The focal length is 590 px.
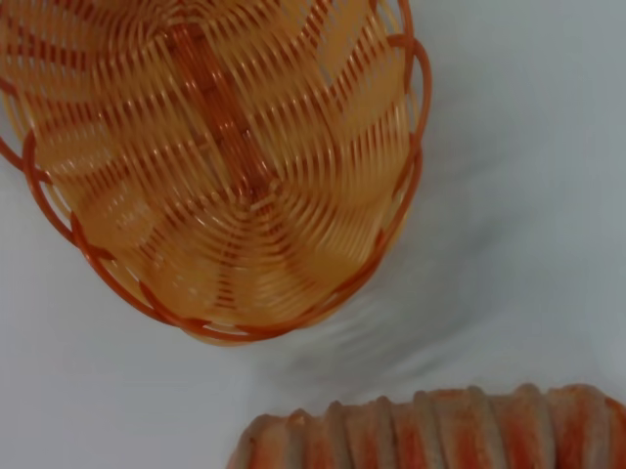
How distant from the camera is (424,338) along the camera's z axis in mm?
202

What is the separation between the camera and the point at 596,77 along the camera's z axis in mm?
223

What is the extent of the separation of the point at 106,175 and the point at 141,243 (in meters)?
0.03

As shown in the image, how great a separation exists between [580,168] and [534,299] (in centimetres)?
5.1

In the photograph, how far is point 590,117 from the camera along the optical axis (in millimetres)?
220

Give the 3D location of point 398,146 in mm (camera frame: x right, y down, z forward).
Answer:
(24, -27, 178)

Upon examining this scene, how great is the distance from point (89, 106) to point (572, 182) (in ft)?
0.56

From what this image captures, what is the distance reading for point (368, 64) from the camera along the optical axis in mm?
190

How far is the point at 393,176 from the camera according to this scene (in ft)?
0.58

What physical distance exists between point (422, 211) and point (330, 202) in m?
0.04

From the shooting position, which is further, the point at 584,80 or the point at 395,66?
the point at 584,80

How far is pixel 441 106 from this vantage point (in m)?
0.22

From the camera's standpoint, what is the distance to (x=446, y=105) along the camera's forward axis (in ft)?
0.73

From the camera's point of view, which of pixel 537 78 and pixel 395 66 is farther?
pixel 537 78

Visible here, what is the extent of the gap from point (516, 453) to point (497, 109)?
0.12 meters

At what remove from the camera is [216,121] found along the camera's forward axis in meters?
0.20

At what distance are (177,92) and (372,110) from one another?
0.07m

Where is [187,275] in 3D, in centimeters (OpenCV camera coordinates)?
(-4.0, 1.2, 18.1)

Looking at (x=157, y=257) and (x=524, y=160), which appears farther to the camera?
(x=524, y=160)

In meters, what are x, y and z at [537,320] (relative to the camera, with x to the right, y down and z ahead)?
(0.074, 0.029, 0.203)

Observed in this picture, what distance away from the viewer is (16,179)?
220 mm
